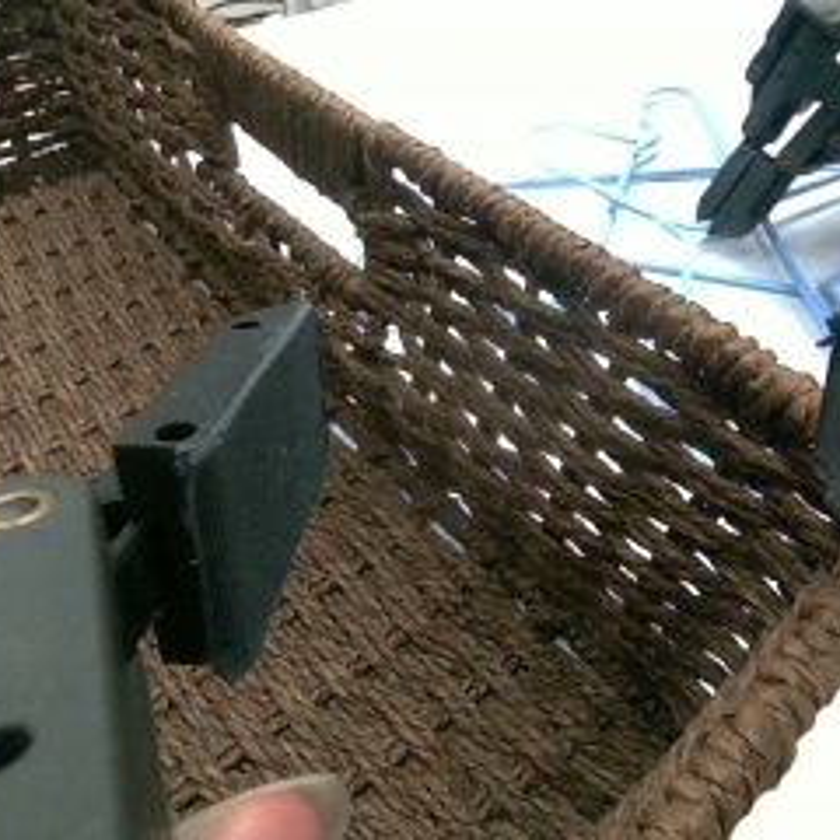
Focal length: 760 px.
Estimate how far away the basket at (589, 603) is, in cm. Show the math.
Real size: about 16.7 cm
Edges: (344, 103), (344, 778)
Apparent size = 778 - 103 = 675 px
Depth = focal length * real size / apparent size = 760 * 16.7 / 675 = 18.8 cm
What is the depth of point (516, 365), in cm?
17.8
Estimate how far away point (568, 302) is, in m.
0.157
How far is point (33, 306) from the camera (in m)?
0.286
